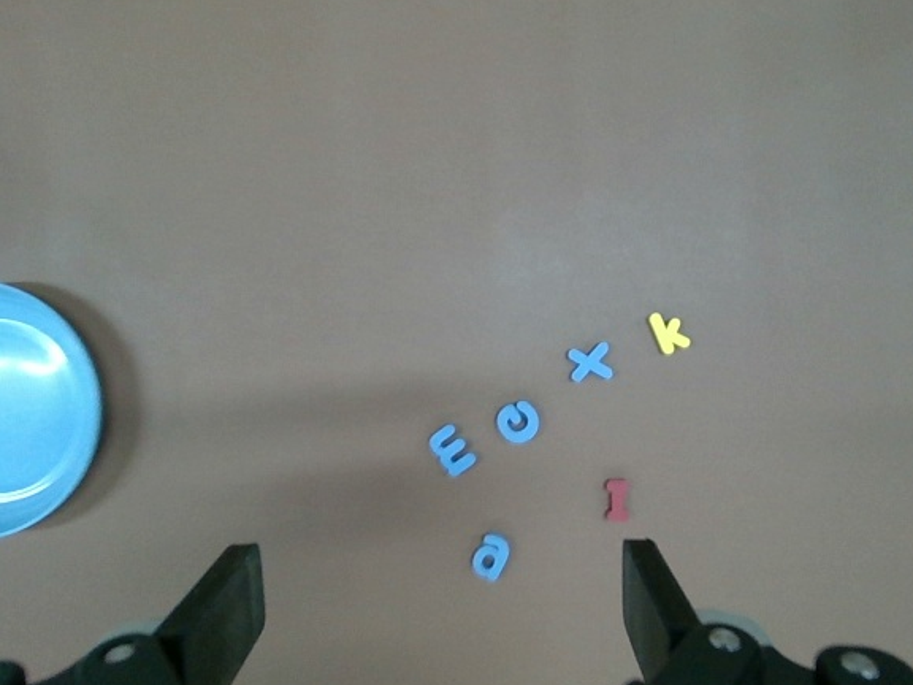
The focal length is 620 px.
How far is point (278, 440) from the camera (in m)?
0.484
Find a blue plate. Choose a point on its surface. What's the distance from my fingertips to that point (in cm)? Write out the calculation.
Where the fingertips would meet: pixel (443, 551), depth ≈ 16.4 cm
Blue plate: pixel (38, 405), depth ≈ 48.2 cm
Forward = object depth - fingertip depth = 48.2 - 16.4 = 31.8 cm
Right of the fingertips ≈ -34.2 cm
Down from the fingertips ≈ 0.1 cm
Distance = √(forward² + right² + down²) = √(31.8² + (-34.2)² + 0.1²) = 46.7 cm
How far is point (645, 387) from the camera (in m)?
0.478
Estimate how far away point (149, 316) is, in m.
0.486
